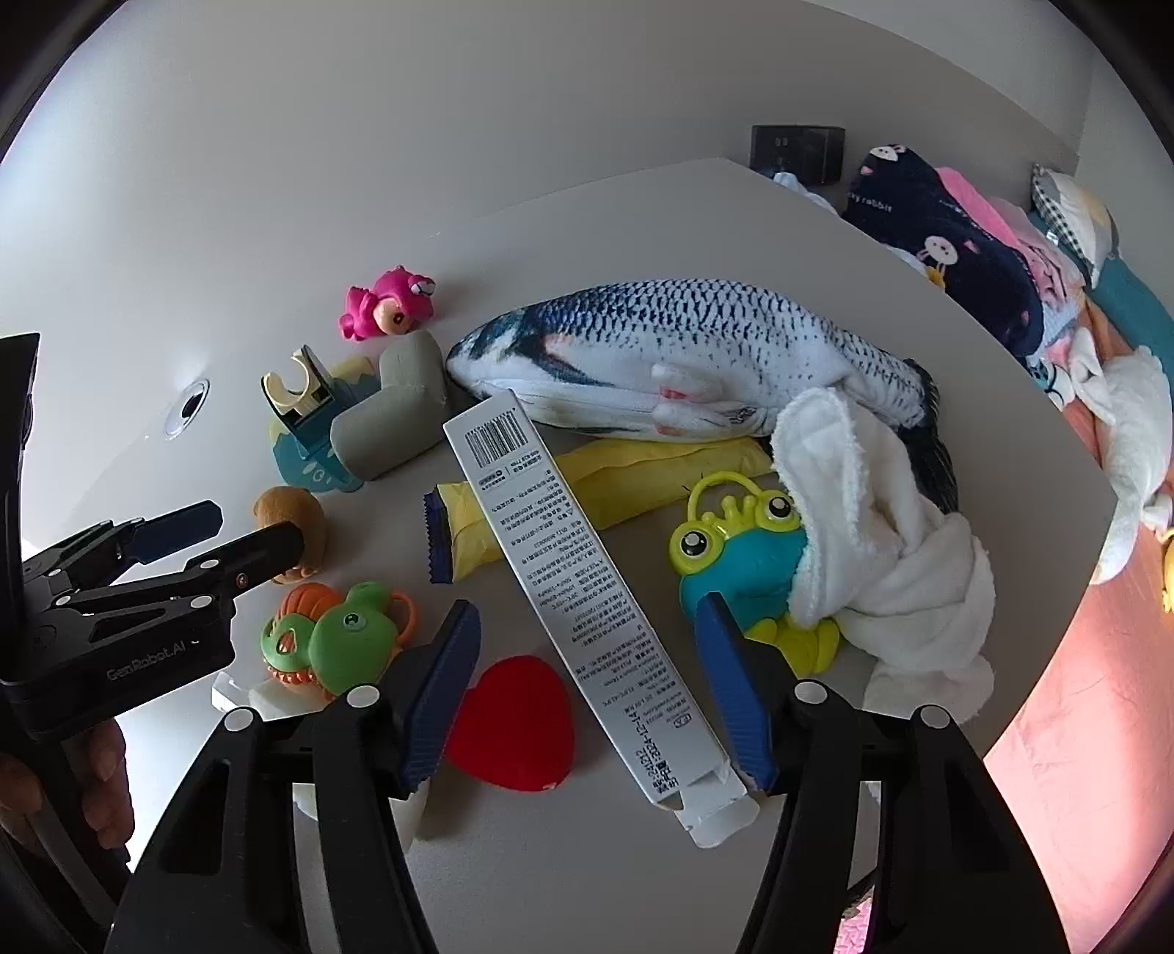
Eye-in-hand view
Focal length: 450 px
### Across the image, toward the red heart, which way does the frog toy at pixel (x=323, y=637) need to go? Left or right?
right

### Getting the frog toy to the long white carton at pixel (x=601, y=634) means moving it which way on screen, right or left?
right

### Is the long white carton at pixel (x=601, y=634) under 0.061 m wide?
yes

